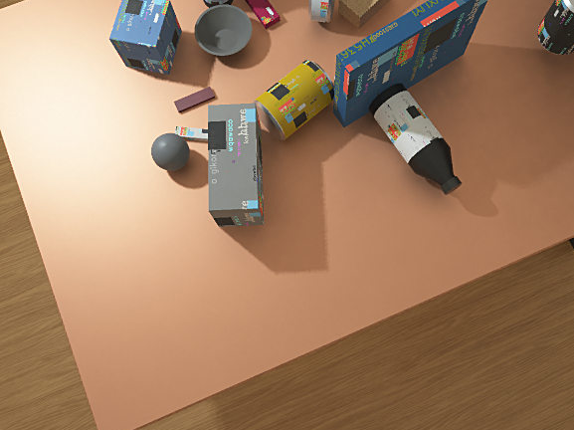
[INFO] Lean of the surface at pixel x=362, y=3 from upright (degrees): 90
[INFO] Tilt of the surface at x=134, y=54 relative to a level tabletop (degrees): 90
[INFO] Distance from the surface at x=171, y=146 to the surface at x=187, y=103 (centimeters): 10.6
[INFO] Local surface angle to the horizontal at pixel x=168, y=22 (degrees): 89
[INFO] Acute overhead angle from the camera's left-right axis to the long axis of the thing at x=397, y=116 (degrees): 58
